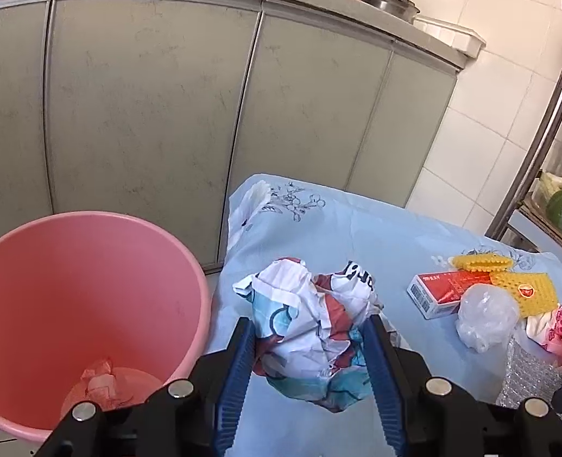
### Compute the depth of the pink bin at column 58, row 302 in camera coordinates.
Looks like 0.292 meters.

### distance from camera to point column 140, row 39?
That's 0.472 meters.

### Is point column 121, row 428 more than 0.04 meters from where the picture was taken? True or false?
True.

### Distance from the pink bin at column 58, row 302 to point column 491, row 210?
It's about 1.152 meters.

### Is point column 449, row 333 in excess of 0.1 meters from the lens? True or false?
True.

